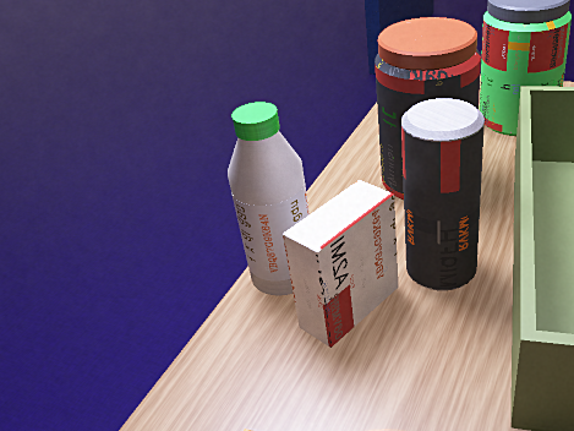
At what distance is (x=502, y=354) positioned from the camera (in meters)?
0.41

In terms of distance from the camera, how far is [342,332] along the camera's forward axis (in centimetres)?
43.4

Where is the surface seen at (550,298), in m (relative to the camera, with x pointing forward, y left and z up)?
(0.434, -0.186, -0.058)

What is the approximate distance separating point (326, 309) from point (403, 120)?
5.20 inches

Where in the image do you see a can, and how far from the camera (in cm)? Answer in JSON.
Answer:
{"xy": [442, 191], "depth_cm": 40.4}

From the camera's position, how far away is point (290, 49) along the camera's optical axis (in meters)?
2.90

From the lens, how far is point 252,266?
18.76 inches

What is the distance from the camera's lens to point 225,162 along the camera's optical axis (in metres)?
2.15

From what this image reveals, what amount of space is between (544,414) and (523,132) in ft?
0.74

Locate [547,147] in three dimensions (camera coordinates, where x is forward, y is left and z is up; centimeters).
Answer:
(56.2, -23.9, 6.2)

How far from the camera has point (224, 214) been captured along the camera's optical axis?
6.233 feet

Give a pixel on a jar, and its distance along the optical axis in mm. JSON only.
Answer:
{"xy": [521, 48], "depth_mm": 560}

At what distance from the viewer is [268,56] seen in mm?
2859

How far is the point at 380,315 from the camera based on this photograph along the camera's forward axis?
1.475 feet
